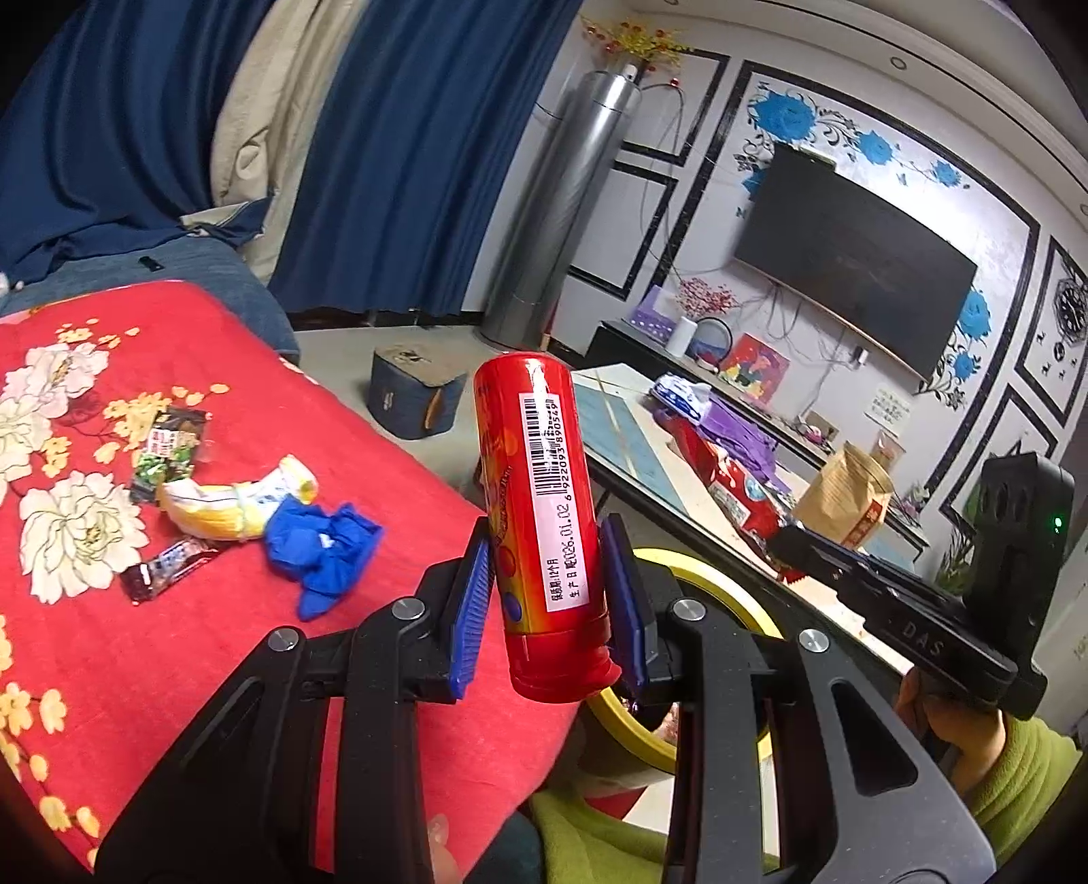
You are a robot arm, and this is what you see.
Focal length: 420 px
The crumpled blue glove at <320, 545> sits 20.3 centimeters from the camera.
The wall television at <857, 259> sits 148.7 centimeters from the camera.
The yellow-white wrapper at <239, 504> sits 18.8 centimeters from the camera.
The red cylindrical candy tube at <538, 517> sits 10.2 centimeters from the camera.
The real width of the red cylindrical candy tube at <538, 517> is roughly 2.7 centimeters.
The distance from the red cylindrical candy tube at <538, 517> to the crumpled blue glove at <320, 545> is 16.4 centimeters.
